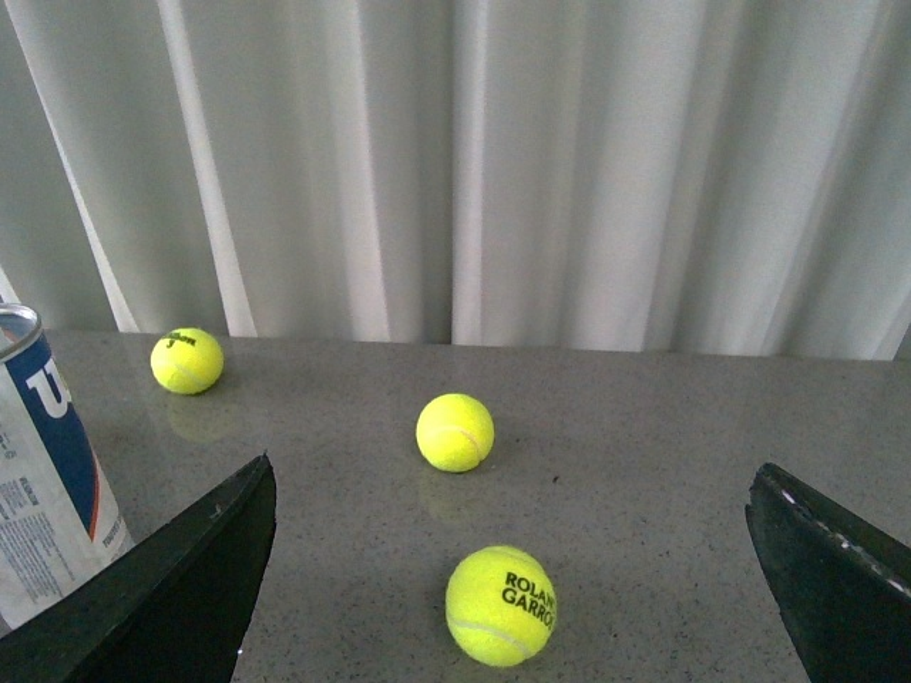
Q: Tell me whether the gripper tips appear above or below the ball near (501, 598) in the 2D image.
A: above
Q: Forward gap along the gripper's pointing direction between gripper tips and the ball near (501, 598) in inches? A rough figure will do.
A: 5 inches
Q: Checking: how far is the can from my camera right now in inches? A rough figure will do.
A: 12 inches
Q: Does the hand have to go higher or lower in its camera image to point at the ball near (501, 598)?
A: down
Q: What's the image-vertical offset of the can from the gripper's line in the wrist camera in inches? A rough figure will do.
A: down: 7 inches
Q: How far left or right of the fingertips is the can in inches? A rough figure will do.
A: left: 9 inches
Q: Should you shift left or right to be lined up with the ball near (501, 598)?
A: right
